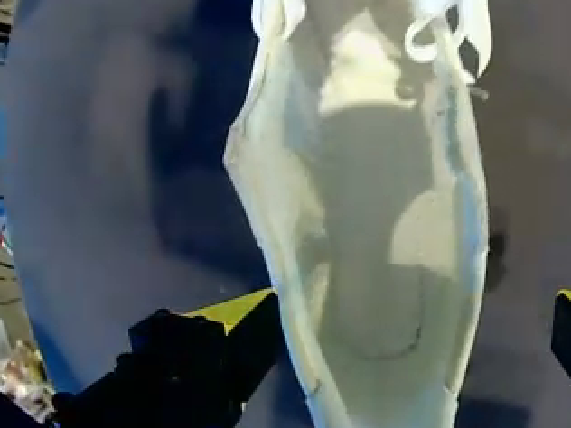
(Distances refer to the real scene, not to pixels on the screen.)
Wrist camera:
**Let me check the distance from point (x=564, y=15) to point (x=127, y=33).**
276mm.

**does the camera sit more than 100mm from point (x=145, y=203)
(Y/N)**
Y.

**If you measured from the camera, would point (x=564, y=15) or point (x=127, y=33) be closer?**
Point (x=564, y=15).

**Along the viewing direction, how far away is point (x=121, y=0)?**
219mm.

